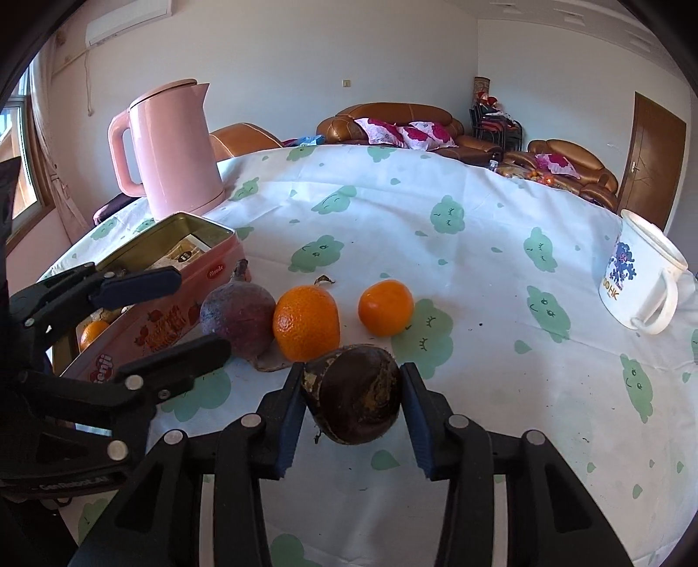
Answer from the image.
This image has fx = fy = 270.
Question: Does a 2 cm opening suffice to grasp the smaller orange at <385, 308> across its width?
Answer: no

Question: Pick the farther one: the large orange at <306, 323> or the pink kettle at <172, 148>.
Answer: pink kettle

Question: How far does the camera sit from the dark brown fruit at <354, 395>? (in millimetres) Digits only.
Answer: 94

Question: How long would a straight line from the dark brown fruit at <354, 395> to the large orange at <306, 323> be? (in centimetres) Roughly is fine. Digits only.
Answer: 6

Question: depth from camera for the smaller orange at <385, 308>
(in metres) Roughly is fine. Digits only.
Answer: 0.16

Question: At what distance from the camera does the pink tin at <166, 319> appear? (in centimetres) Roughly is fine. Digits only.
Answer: 16

